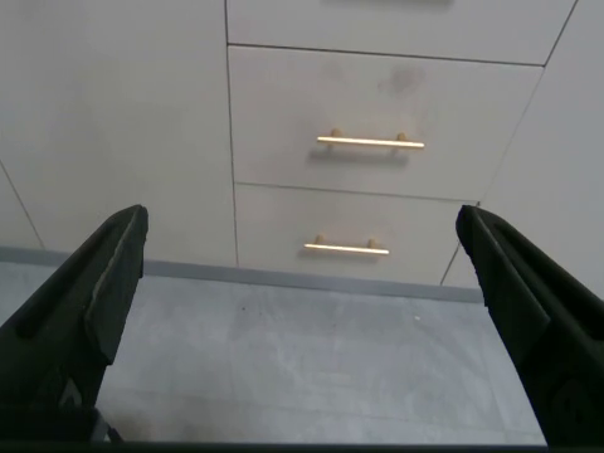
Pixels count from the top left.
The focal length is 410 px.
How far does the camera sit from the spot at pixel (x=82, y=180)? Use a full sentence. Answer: The scene depth at the spot at pixel (x=82, y=180) is 69.1 centimetres.
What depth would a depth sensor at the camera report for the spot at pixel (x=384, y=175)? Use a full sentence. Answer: The distance between the lens and the spot at pixel (x=384, y=175) is 67.7 centimetres.
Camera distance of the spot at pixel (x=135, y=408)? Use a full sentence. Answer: The spot at pixel (x=135, y=408) lies at roughly 68.5 centimetres from the camera.
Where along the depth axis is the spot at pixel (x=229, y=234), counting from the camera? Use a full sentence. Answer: The picture puts the spot at pixel (x=229, y=234) at a depth of 78.3 centimetres.
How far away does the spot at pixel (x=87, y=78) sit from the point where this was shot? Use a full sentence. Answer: The scene depth at the spot at pixel (x=87, y=78) is 55.9 centimetres.
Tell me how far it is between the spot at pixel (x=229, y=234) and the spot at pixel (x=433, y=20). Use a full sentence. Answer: Going straight from the spot at pixel (x=229, y=234) to the spot at pixel (x=433, y=20) covers 48.5 centimetres.
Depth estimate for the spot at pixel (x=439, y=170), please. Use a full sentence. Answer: The distance from the camera to the spot at pixel (x=439, y=170) is 66.8 centimetres.
